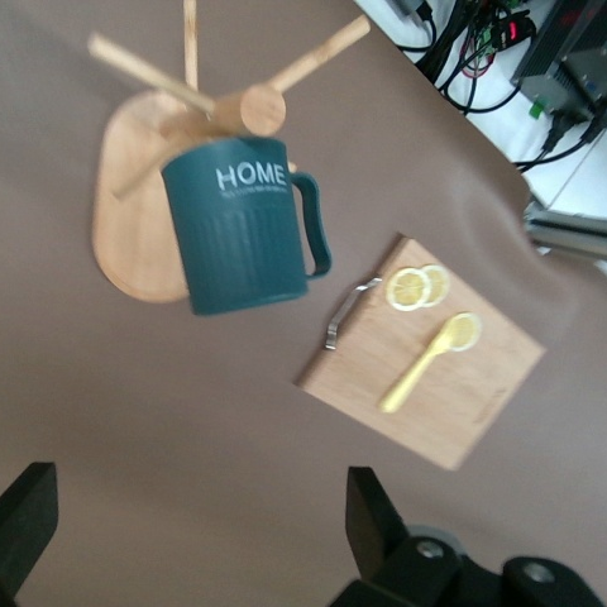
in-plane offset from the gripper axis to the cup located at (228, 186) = right 7 mm / up 121 mm
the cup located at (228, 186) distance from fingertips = 174 mm
